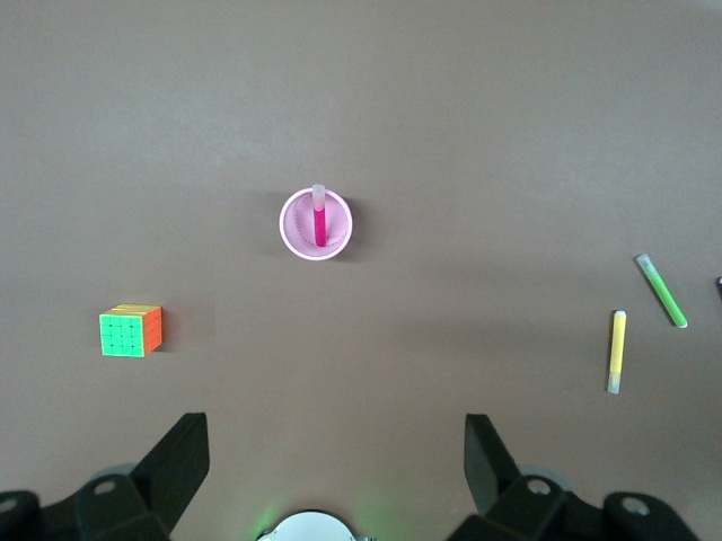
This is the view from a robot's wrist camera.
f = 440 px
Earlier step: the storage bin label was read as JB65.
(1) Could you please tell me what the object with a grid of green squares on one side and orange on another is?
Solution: A puzzle cube
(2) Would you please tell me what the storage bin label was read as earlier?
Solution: JB65
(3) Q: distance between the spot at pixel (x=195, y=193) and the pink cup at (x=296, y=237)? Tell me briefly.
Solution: 17.1 cm
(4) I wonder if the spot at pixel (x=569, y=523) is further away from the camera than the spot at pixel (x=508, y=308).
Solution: No
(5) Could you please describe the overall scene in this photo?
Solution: A plain grey surface is seen from above, with a pink cup holding a pink marker near the middle and a colourful puzzle cube to the left. A green marker and a yellow marker lie on the right, with a dark object just visible at the right edge. Black gripper parts and a white rounded object appear along the bottom.
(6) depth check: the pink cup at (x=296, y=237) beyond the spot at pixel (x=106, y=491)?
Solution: Yes
